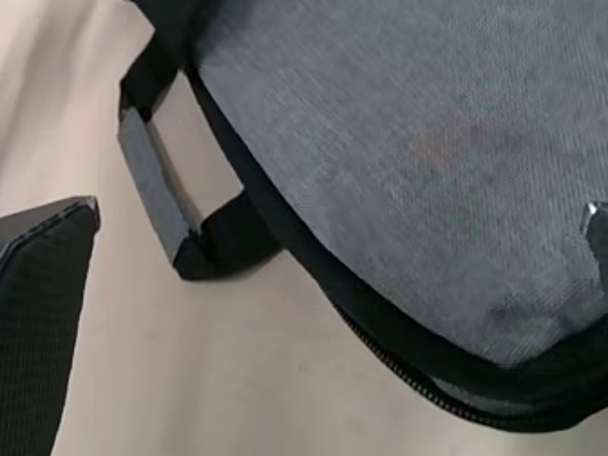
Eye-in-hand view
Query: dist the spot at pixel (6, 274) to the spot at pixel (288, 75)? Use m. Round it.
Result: Around 0.10 m.
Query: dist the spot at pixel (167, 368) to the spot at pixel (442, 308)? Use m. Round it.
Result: Around 0.13 m.
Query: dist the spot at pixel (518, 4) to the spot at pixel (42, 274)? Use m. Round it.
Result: Around 0.10 m.
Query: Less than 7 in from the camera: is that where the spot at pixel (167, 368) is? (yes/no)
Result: no
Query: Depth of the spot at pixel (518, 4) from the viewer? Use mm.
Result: Its depth is about 137 mm.
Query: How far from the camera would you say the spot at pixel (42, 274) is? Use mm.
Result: It's 81 mm away.
